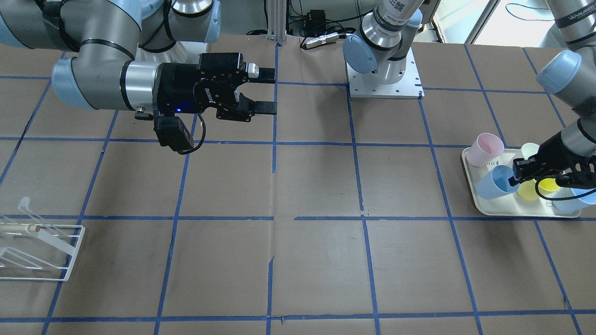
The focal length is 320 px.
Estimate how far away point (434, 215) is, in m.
0.876
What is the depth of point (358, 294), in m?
0.768
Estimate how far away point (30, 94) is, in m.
1.019
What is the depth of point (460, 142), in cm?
100.0
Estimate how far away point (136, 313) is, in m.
0.725
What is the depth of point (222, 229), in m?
0.831
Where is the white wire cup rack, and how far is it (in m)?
(33, 247), 0.782 m
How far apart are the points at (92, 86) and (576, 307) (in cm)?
110.4
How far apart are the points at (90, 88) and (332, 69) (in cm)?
82.6
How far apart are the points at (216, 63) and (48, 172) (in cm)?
74.4
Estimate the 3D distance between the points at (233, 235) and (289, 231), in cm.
14.2
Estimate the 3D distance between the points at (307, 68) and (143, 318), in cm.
88.3
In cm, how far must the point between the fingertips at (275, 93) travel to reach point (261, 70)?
5.9
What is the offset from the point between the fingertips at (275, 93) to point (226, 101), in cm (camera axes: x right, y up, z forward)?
-7.8, -1.2, 0.5
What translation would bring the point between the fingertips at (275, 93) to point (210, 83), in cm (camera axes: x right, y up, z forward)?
-9.1, 0.4, -3.9
